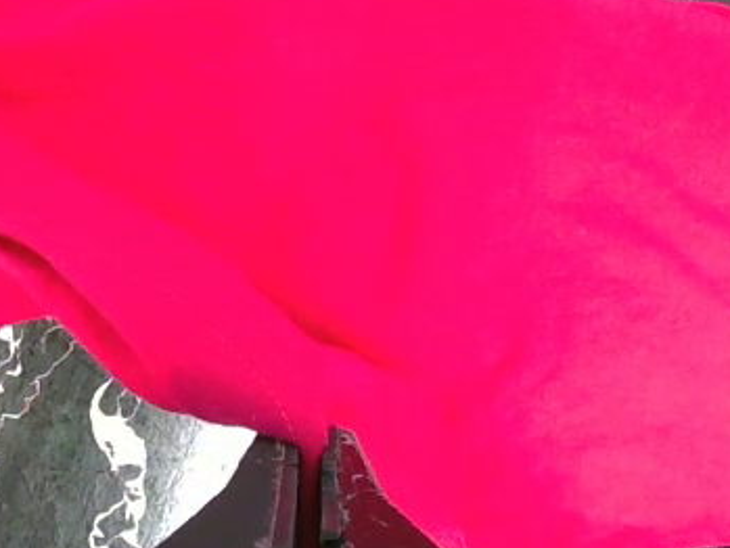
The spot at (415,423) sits 0.327 m from the camera.
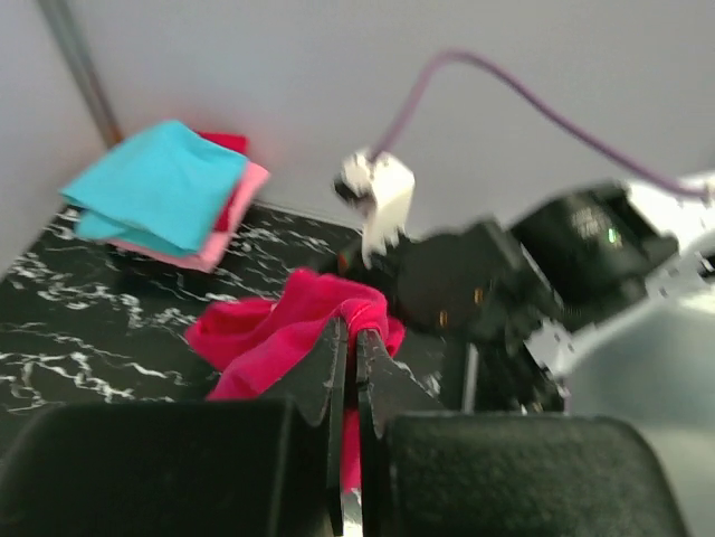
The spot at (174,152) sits 0.678 m from the camera.
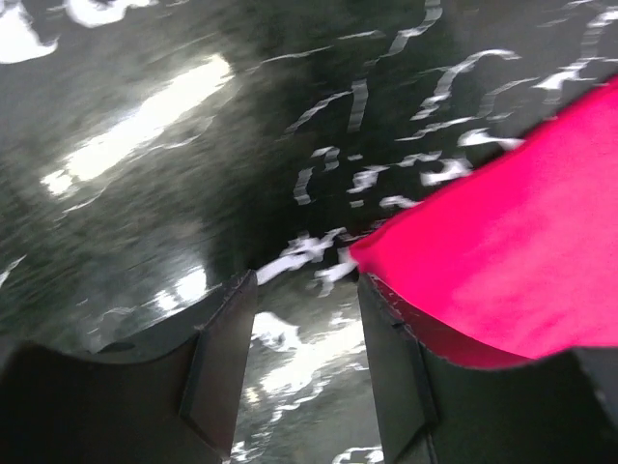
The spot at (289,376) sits 0.168 m from the camera.
